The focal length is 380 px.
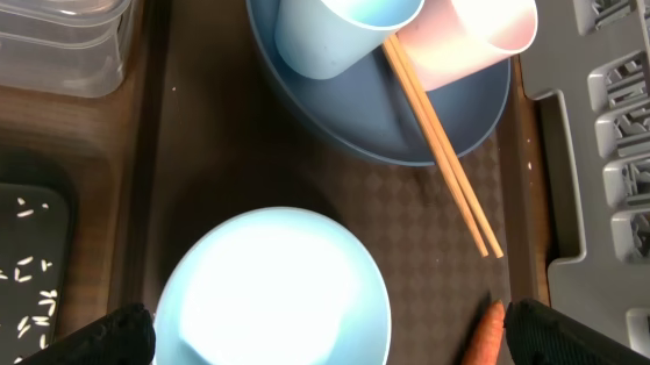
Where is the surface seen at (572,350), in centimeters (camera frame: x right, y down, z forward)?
(4.5, 3.1, 6.8)

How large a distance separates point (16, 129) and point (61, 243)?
64 mm

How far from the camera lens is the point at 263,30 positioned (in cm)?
22.5

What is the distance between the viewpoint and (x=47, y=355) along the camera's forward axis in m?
0.07

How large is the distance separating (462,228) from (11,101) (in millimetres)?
300

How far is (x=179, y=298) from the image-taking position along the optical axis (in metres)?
0.19

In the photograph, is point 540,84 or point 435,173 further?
point 540,84

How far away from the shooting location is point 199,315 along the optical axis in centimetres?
20.8

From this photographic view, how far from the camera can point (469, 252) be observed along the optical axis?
11.54 inches

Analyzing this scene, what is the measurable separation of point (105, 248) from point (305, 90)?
155 mm

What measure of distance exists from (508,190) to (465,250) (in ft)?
0.24

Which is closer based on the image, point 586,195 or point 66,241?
point 66,241

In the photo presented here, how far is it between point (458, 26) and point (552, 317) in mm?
188

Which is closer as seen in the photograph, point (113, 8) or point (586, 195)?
point (113, 8)

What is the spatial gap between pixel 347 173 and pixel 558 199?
205 mm

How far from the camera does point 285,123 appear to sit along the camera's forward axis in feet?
0.83

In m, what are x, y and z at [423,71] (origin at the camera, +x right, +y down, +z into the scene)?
(0.069, -0.077, 0.262)

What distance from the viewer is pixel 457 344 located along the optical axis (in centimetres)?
27.3

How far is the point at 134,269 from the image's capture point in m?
0.20

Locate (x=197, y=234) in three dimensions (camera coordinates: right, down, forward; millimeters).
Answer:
(-74, 30, 219)

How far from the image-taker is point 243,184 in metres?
0.23

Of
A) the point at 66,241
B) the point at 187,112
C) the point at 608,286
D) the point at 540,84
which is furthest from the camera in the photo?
the point at 540,84

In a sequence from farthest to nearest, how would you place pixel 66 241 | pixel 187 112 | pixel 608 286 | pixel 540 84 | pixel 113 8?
1. pixel 540 84
2. pixel 608 286
3. pixel 187 112
4. pixel 66 241
5. pixel 113 8
